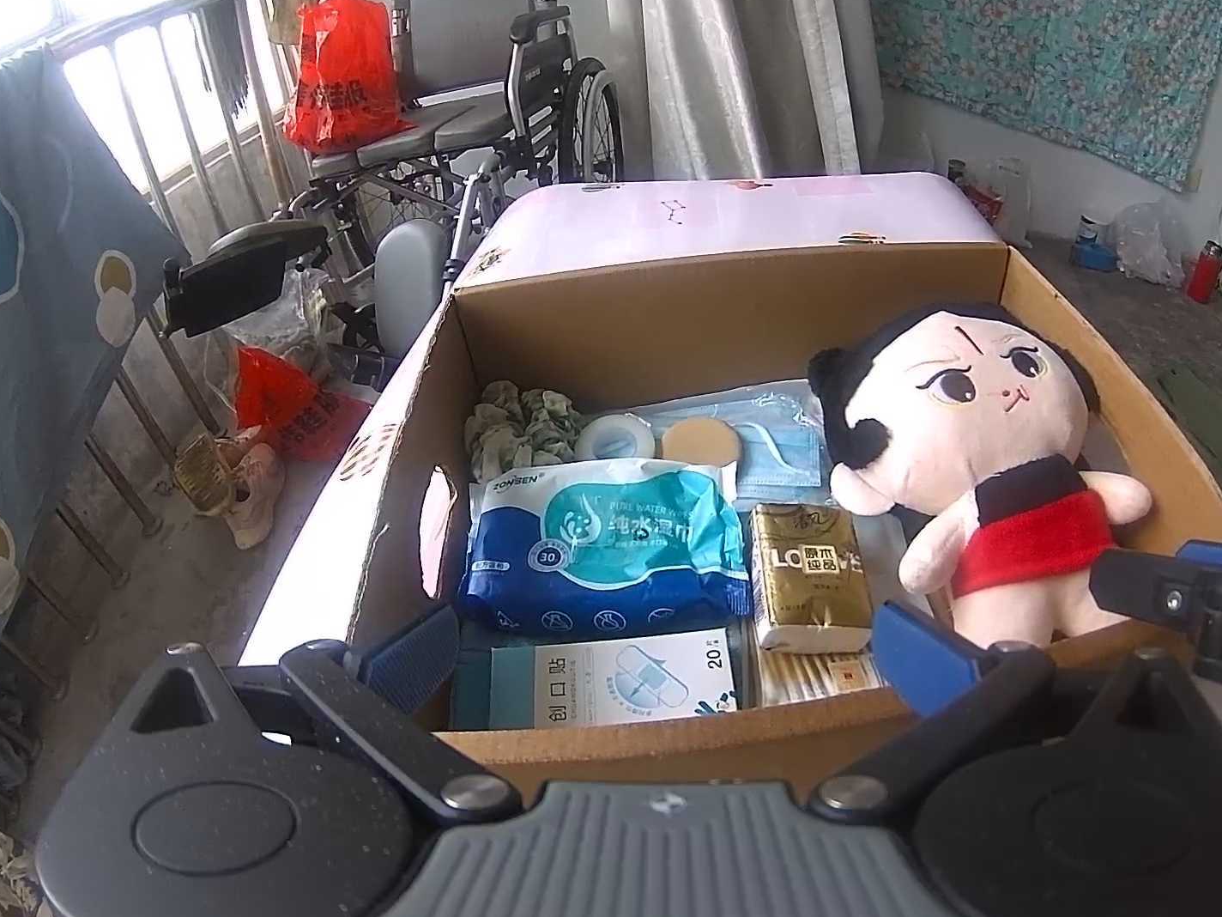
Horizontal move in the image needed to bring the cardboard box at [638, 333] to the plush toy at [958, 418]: right.
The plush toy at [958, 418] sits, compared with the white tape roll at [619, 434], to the right in the photo.
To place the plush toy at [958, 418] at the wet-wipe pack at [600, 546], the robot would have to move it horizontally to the left in the image.
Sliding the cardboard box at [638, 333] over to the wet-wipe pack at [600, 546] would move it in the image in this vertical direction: down.
